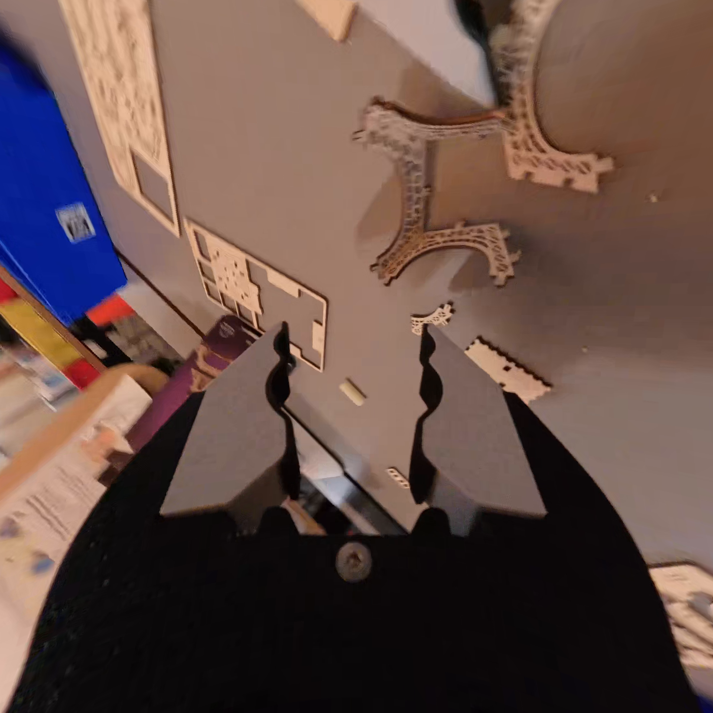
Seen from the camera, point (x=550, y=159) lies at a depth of 10.7 centimetres.
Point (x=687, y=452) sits 14.0 centimetres from the camera.
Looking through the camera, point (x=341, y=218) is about 17.4 centimetres away.
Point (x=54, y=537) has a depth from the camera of 30.9 centimetres.
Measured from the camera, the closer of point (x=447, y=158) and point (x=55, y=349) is point (x=447, y=158).
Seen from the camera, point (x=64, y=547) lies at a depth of 30.8 centimetres.
